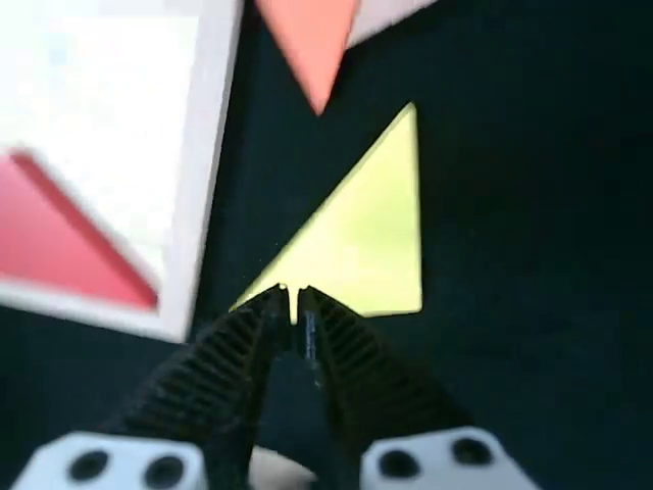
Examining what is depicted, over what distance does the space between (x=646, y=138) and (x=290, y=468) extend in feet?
0.57

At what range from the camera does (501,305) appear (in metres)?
0.16

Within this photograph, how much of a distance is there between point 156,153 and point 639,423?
7.90 inches

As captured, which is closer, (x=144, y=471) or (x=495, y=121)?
(x=144, y=471)

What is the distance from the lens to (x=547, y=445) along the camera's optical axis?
185 millimetres

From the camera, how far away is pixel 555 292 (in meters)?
0.15

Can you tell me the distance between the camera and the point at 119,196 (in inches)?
5.81

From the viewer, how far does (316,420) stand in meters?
0.18

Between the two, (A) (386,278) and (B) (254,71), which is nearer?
(B) (254,71)

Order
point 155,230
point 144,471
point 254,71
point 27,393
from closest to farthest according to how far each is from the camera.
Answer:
point 144,471, point 254,71, point 155,230, point 27,393

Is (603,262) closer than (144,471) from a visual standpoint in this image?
No

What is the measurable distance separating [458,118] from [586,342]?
3.67 inches

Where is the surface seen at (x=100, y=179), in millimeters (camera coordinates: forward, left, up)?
(145, 69, 18)

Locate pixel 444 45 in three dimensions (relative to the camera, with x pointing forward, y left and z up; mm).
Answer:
(126, -33, 52)

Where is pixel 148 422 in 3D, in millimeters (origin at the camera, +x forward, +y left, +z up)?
(83, 31, -33)

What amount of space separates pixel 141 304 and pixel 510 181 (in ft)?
0.41

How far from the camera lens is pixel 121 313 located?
16.2 centimetres

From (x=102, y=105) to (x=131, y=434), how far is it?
3.80 inches

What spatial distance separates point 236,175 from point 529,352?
119mm

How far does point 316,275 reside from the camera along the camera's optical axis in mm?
157

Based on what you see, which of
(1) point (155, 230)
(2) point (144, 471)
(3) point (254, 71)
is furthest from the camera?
(1) point (155, 230)

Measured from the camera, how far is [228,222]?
0.15m

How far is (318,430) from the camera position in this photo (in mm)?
186
